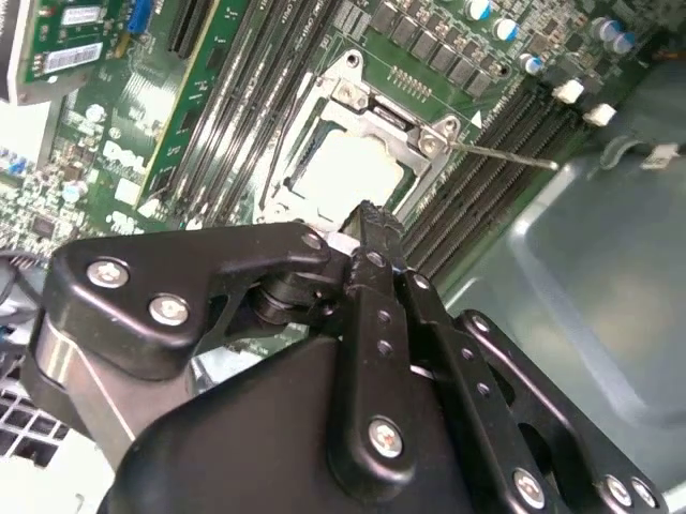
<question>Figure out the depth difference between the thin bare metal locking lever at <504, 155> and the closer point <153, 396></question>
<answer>140 millimeters</answer>
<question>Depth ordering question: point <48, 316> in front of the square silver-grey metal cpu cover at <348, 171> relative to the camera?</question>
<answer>yes</answer>
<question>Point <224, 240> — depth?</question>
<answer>94 millimeters</answer>
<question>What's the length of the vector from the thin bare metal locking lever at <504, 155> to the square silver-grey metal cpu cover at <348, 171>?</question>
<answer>76 millimeters</answer>
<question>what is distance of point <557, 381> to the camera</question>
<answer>166 millimeters</answer>
